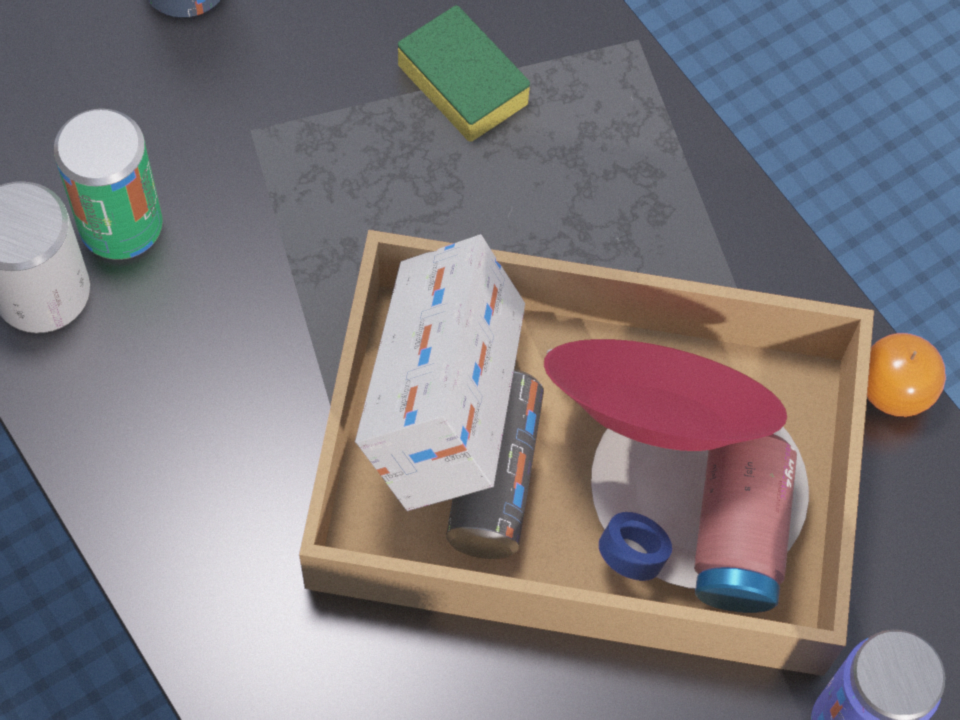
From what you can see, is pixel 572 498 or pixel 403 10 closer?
pixel 572 498

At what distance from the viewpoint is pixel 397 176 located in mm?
1537

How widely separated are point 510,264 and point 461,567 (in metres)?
0.227

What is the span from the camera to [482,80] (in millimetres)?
1541

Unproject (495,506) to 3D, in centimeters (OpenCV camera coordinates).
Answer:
(1.1, 10.4, 136.1)

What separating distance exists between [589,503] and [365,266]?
0.794 feet

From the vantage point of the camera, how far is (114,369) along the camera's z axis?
1.457 metres

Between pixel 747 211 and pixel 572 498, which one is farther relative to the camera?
pixel 747 211

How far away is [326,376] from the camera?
4.791ft

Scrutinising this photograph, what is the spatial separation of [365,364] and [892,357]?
15.61 inches

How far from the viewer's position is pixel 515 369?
1.410m

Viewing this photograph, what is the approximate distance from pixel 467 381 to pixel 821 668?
1.071ft

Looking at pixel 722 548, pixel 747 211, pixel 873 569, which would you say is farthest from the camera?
pixel 747 211

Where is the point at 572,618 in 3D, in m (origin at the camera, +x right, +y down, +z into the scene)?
(0.065, 0.182, 1.348)

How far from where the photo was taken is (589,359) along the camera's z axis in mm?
1400

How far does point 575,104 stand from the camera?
1.572 meters

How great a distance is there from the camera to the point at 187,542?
1.400m

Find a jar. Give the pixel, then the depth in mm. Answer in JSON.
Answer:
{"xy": [885, 681], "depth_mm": 1230}
